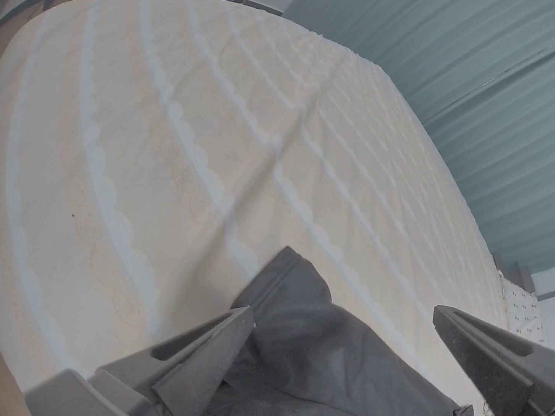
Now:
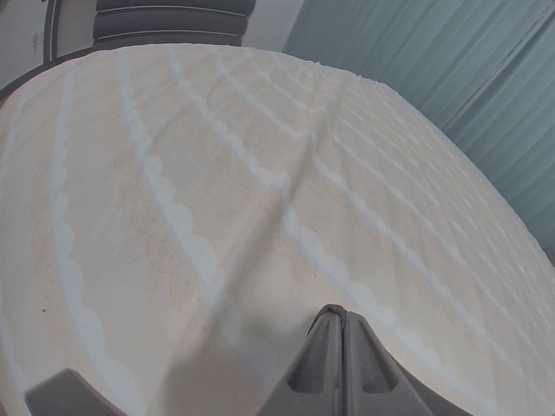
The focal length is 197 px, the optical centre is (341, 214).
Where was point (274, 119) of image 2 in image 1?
[273, 87]
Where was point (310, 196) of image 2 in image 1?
[293, 157]
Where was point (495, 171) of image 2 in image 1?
[463, 172]
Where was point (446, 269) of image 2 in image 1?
[388, 235]
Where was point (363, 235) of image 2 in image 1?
[329, 194]
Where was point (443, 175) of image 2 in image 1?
[408, 163]
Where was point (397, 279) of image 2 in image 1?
[348, 230]
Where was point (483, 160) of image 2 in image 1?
[454, 160]
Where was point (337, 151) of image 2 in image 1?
[321, 124]
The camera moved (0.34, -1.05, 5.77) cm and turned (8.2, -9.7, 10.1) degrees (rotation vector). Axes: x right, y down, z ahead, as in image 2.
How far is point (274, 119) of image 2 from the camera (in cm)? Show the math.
Same point in image 1: (273, 87)
Lens distortion: too large to triangulate
Depth by eye ≈ 22.4 cm
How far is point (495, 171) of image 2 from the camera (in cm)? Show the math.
Same point in image 1: (463, 172)
Lens distortion: too large to triangulate
Depth by eye ≈ 119.1 cm
